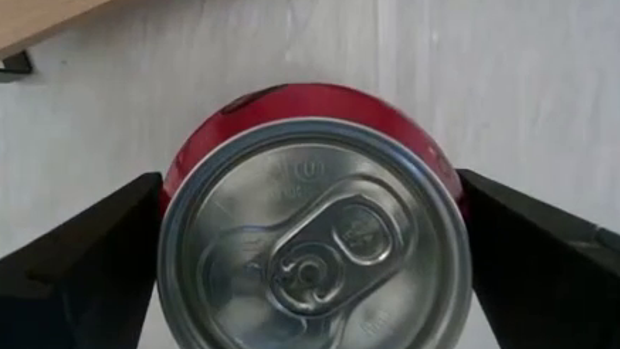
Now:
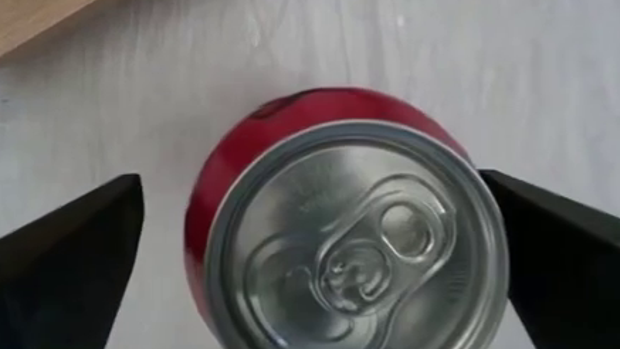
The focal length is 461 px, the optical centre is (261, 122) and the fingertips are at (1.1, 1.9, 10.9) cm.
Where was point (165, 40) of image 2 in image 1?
[229, 19]
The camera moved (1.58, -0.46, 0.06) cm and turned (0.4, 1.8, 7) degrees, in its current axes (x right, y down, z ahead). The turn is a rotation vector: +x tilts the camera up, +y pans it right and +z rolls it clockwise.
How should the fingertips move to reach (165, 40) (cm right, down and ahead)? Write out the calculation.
Same point in image 1: (229, 19)
Lens distortion: small
With the camera's turn undone = (229, 19) rotated by (-0.4, -1.8, -7) degrees = (202, 28)
Parallax in x = 202 - 165 = 37 px
Pixels from centre = 202 - 261 = -59 px
Depth = (focal length × move right - pixels from centre × move ahead) / parallax = (461 × 1.58 - (-59) × 0.06) / 37 = (728.38 - (-3.54)) / 37 = 731.92 / 37 = 19.8 cm
Right of the camera = (x - centre x) × depth / focal length = (165 - 261) × 19.8 / 461 = -4.1 cm
Down from the camera = (y - centre y) × depth / focal length = (40 - 122) × 19.8 / 461 = -3.5 cm
From the fingertips = (right, down, depth) - fingertips = (-4.1, -3.5, 19.8) - (1.1, 1.9, 10.9) = (-5.2, -5.4, 8.9) cm
Between the fingers? no
